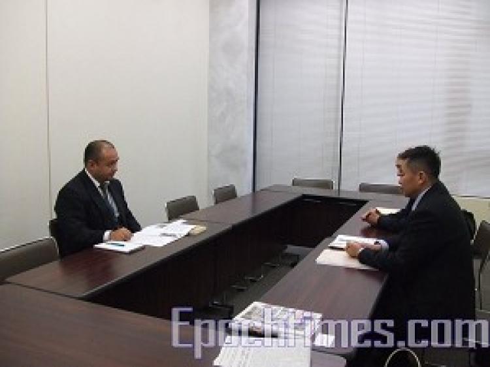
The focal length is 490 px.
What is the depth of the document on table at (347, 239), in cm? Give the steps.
Edge pixels: (330, 242), (381, 242)
Physical span ~ 30.7 cm
Apparent span = 381 - 330 = 51 px
Distance = focal length * physical span / apparent span = 490 * 30.7 / 51 = 295.0 cm
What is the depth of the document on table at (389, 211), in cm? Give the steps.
Edge pixels: (375, 208), (399, 210)
Physical span ~ 19.0 cm
Apparent span = sqrt((399 - 375)**2 + (210 - 208)**2) = 24 px
Distance = focal length * physical span / apparent span = 490 * 19.0 / 24 = 387.9 cm
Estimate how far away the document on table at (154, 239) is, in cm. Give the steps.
Edge pixels: (132, 236), (174, 241)
Physical span ~ 24.9 cm
Apparent span = sqrt((174 - 132)**2 + (241 - 236)**2) = 42 px
Distance = focal length * physical span / apparent span = 490 * 24.9 / 42 = 290.5 cm
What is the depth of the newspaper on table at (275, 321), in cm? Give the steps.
Edge pixels: (232, 318), (321, 325)
Physical span ~ 32.4 cm
Apparent span = sqrt((321 - 232)**2 + (325 - 318)**2) = 89 px
Distance = focal length * physical span / apparent span = 490 * 32.4 / 89 = 178.4 cm
